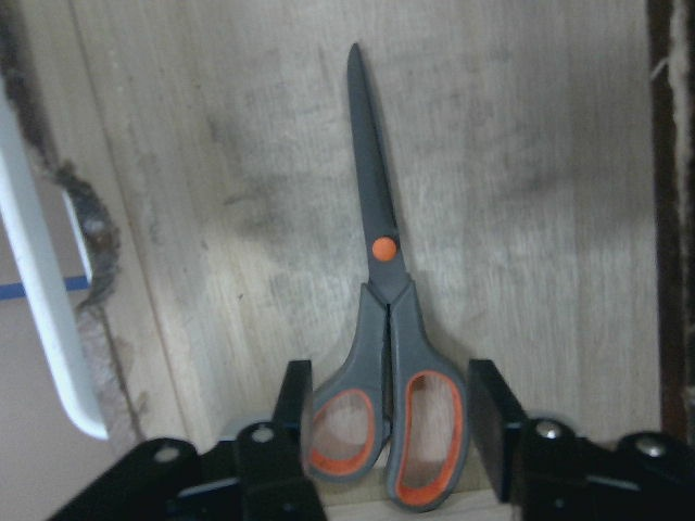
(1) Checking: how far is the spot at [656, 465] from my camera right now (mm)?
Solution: 95 millimetres
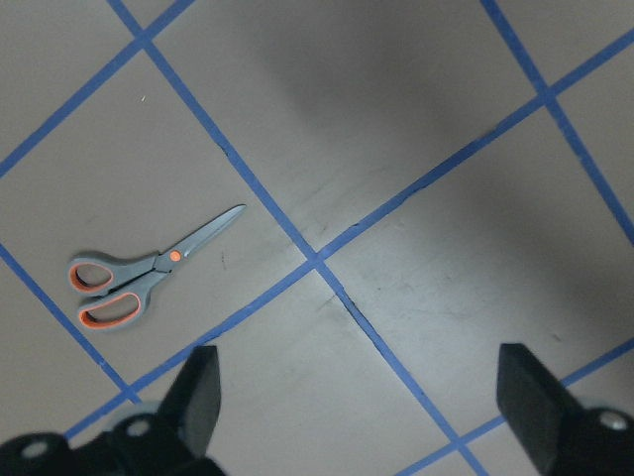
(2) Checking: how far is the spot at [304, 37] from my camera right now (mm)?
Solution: 381 millimetres
